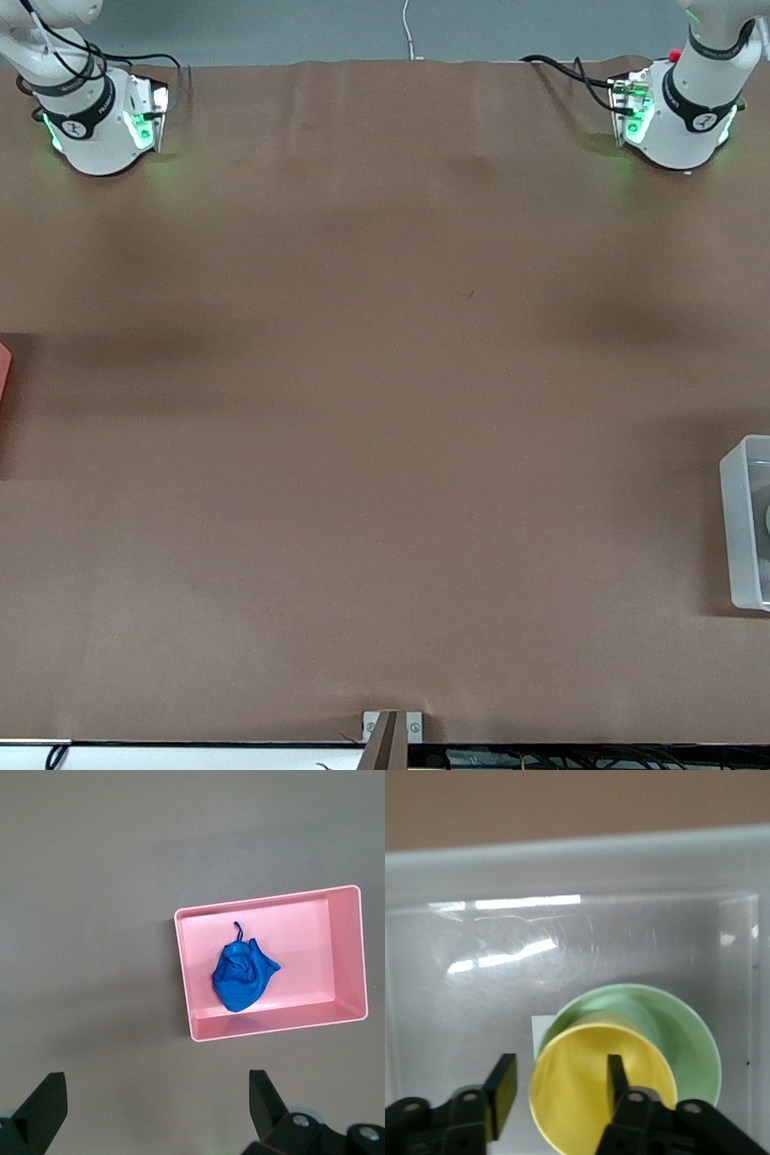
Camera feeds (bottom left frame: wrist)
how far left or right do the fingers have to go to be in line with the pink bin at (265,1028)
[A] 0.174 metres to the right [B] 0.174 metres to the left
A
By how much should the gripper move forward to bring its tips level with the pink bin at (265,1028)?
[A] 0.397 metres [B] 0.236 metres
A
